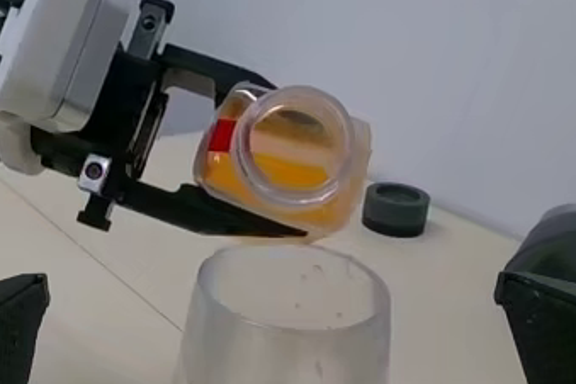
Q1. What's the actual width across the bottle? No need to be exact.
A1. 52 mm

